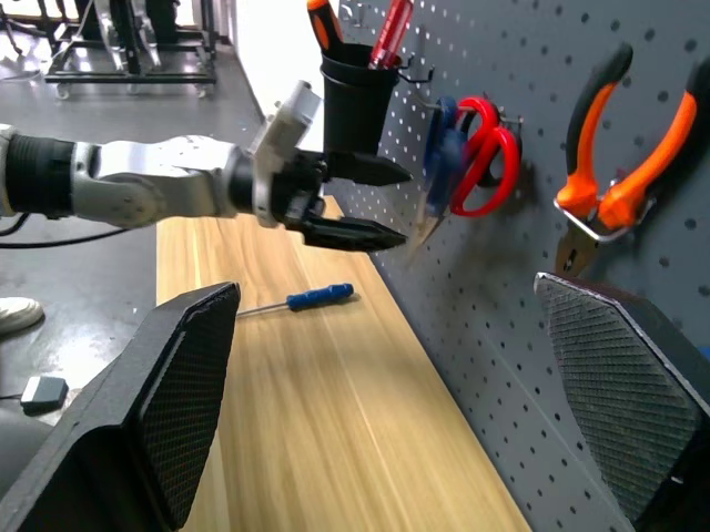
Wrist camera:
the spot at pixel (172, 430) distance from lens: 0.067 meters
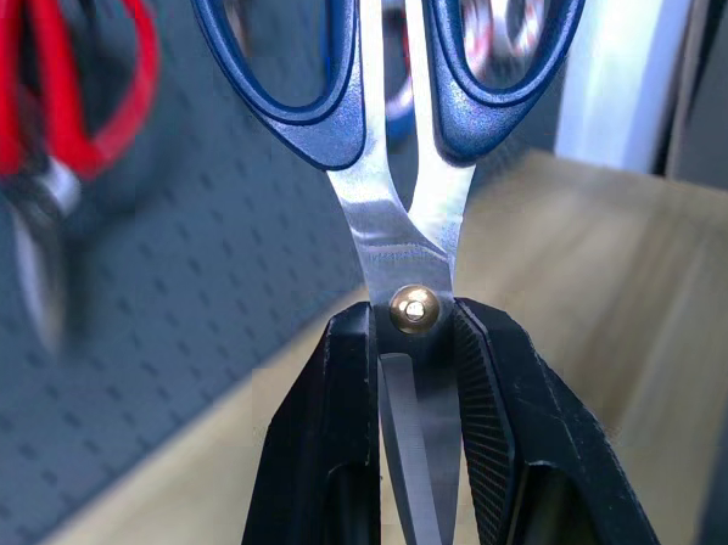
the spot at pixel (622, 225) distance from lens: 0.503 meters
